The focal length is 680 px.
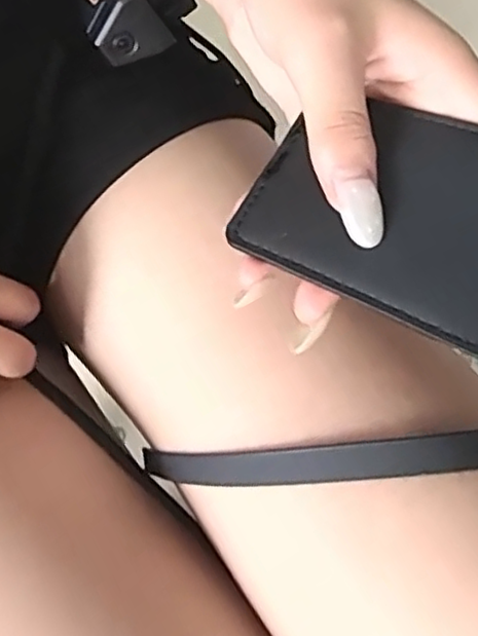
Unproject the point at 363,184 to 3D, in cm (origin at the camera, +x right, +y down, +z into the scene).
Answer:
(3.4, -3.7, 18.3)

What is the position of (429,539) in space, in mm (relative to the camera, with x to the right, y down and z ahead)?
(51, 58, 196)

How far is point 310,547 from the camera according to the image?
0.217 m

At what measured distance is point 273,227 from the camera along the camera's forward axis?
197 millimetres

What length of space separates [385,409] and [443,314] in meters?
0.048

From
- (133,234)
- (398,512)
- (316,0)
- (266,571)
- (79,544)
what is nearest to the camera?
(316,0)

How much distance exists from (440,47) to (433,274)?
0.067 metres

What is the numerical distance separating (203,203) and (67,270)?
0.088 meters

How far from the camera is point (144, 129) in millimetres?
334

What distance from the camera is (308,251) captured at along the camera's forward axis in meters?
0.191

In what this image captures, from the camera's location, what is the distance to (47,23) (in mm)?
317

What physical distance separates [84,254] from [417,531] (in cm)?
18.5

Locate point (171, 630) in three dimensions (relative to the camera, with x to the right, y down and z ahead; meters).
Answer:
(-0.022, 0.097, 0.232)

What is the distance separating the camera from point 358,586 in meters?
0.206

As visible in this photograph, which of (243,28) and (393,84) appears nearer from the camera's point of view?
(393,84)

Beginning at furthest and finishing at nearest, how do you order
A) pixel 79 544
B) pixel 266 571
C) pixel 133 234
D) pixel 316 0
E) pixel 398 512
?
1. pixel 133 234
2. pixel 79 544
3. pixel 266 571
4. pixel 398 512
5. pixel 316 0

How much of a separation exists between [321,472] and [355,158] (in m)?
0.098

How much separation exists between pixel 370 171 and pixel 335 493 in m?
0.097

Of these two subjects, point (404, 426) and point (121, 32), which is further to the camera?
point (121, 32)

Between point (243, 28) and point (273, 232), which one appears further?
point (243, 28)

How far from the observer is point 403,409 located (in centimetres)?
21.4

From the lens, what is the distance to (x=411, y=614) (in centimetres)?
19.7

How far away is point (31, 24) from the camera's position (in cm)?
31.3
